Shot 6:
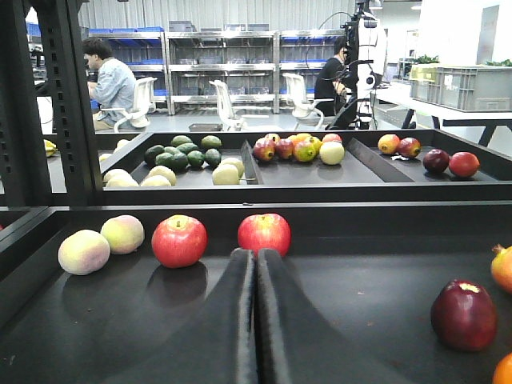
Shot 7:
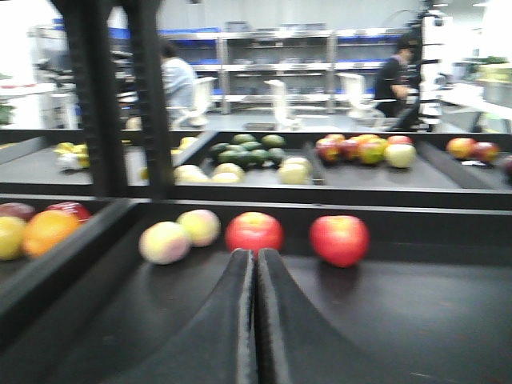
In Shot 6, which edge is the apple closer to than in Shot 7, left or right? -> Left.
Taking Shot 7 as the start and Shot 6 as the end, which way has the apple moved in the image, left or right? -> Left.
